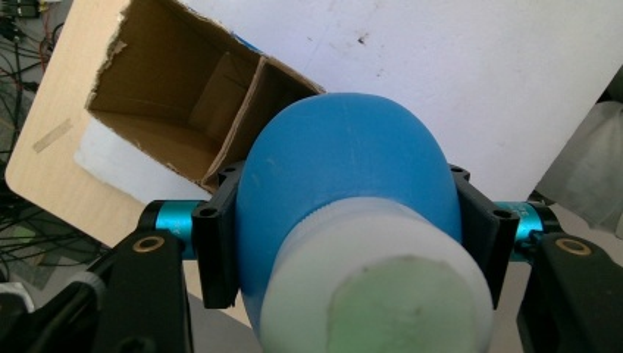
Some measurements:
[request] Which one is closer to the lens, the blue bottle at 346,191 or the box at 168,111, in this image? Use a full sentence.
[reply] Between the blue bottle at 346,191 and the box at 168,111, the one more in the foreground is the blue bottle.
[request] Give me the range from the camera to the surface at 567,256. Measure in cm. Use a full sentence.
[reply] In this image, the depth of the surface at 567,256 is roughly 6.9 centimeters.
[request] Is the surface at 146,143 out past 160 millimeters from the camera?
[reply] Yes
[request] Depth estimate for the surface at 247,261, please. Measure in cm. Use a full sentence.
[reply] In this image, the depth of the surface at 247,261 is roughly 8.7 centimeters.
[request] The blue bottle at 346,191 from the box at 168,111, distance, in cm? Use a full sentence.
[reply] Taking depth into account, the blue bottle at 346,191 and the box at 168,111 are 30.5 centimeters apart.
